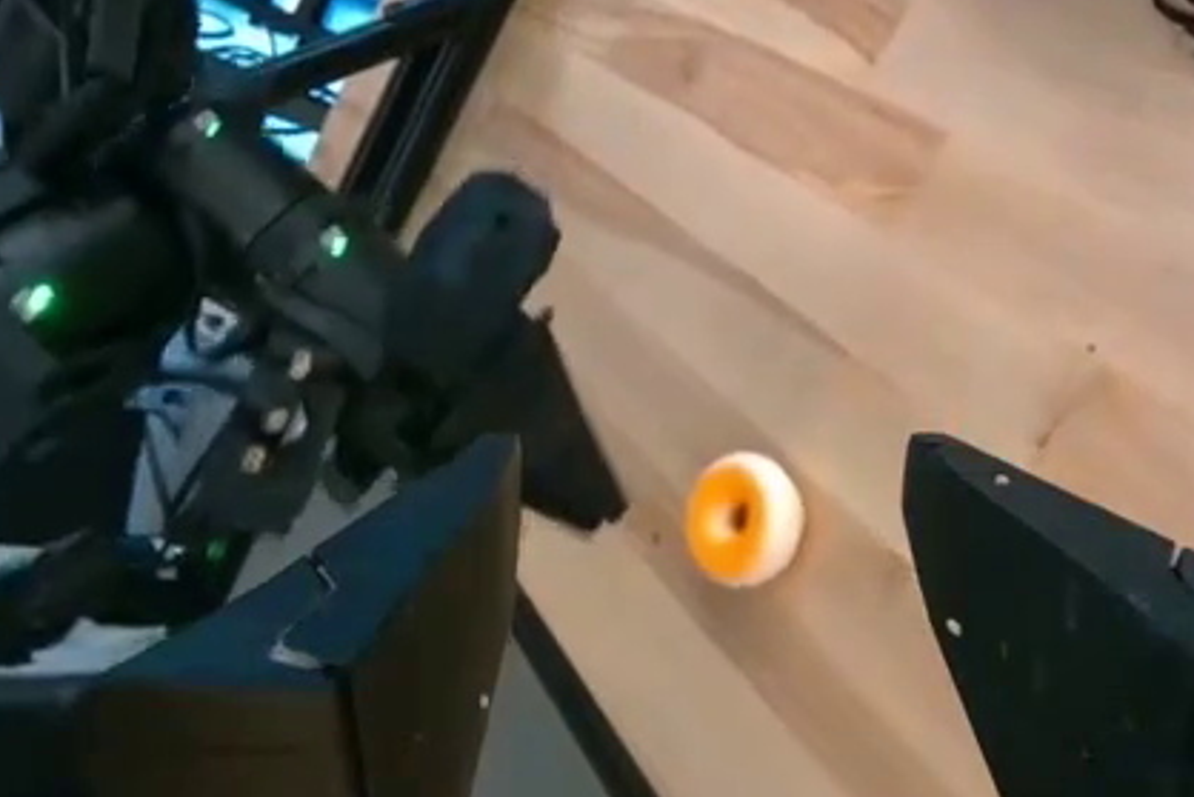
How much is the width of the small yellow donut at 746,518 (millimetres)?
45 mm
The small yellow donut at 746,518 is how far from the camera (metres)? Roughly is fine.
0.35 m
